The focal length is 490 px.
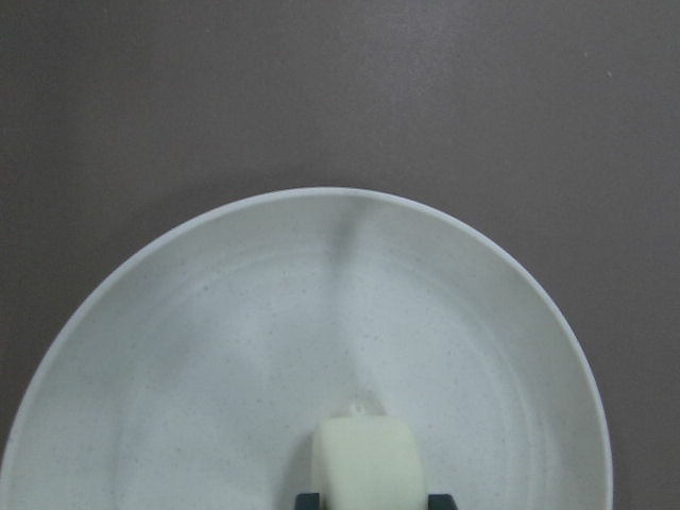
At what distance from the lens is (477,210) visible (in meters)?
0.21

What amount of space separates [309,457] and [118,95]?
152 mm

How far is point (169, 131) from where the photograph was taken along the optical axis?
18.6 cm

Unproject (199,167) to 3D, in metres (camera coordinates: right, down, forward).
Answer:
(-0.053, -0.034, 0.187)

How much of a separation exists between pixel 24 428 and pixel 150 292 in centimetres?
5.2

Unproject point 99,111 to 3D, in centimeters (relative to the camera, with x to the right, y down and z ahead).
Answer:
(-8.9, -5.4, 18.2)

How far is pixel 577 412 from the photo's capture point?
0.18 meters

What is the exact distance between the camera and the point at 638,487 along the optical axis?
0.21 meters

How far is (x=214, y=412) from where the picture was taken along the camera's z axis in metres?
0.18

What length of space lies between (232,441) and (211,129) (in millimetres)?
116

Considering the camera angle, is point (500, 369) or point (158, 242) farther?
point (500, 369)

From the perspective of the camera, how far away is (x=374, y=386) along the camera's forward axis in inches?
7.38

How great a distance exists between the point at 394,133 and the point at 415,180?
0.83 inches

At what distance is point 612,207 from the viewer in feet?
0.72

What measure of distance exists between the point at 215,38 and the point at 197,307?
0.345ft

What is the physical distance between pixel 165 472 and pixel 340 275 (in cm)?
9.2

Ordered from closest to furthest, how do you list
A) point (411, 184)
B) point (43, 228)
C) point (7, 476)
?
point (7, 476) → point (43, 228) → point (411, 184)

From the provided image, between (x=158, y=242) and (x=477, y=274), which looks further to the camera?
(x=477, y=274)

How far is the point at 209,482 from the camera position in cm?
17.3

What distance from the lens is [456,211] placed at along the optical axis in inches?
8.06

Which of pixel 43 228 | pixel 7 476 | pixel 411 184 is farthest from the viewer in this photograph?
pixel 411 184

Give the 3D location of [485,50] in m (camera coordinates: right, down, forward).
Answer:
(0.063, -0.091, 0.216)

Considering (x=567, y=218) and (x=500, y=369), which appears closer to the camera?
(x=500, y=369)
